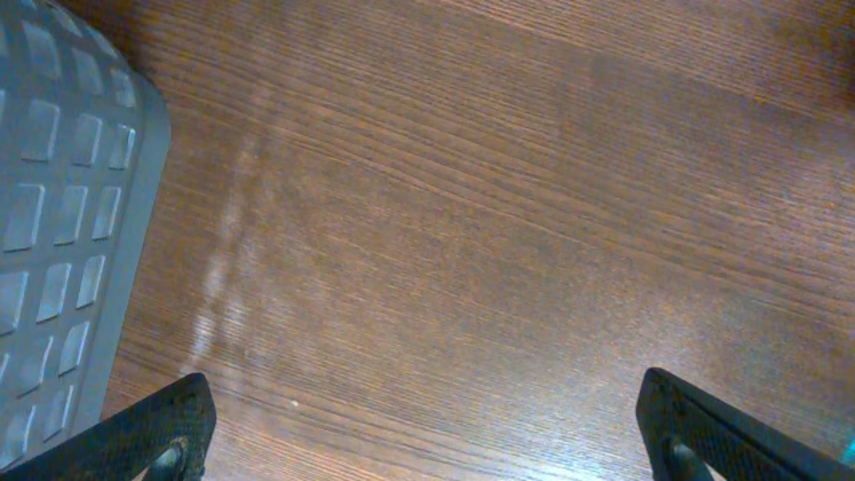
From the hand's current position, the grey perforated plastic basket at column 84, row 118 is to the left.
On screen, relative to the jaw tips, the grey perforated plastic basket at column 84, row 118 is higher.
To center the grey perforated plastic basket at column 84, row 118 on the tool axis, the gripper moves 14.6 centimeters left and 3.9 centimeters up.
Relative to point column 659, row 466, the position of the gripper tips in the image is higher.
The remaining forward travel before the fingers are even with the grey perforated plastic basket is 11.7 centimeters.
